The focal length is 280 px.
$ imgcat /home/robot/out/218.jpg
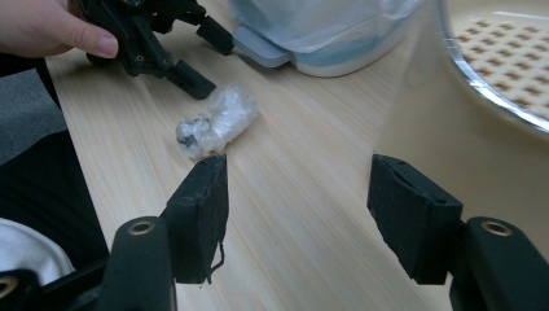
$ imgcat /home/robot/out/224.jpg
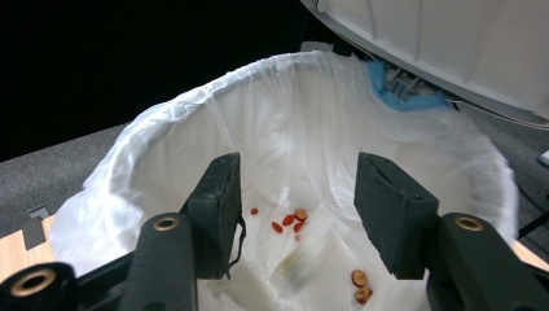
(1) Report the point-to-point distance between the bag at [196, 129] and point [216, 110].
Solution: 2.1 centimeters
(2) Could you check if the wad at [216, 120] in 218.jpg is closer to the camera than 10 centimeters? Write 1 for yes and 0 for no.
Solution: 0
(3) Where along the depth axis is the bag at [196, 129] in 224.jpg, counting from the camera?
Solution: 20.3 centimeters
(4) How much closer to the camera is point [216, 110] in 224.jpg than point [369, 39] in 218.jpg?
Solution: 4.2 centimeters
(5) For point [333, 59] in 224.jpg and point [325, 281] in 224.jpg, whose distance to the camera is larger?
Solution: Point [325, 281] in 224.jpg
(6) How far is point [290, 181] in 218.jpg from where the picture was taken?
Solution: 22.2 centimeters
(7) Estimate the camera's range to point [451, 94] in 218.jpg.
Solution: 13.5 centimeters
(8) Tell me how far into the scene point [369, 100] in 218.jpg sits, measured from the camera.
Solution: 27.3 centimeters
